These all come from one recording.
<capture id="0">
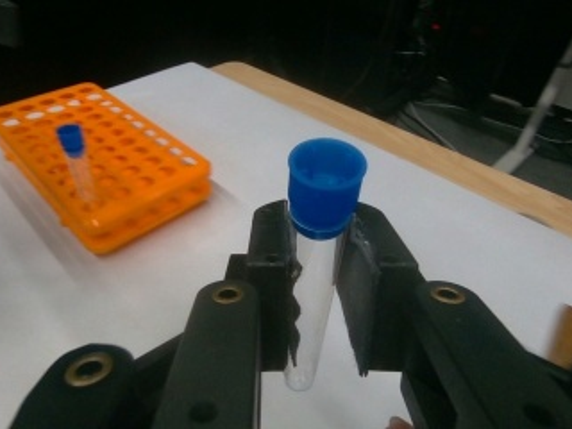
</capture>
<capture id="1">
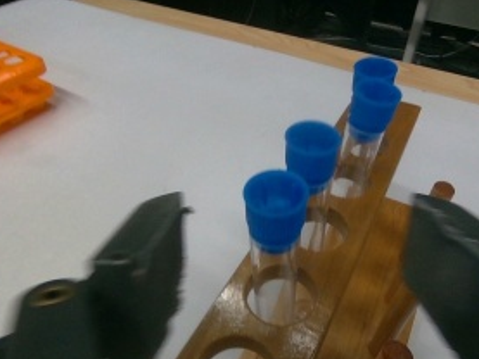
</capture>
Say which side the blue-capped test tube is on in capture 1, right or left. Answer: right
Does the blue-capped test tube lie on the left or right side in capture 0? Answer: left
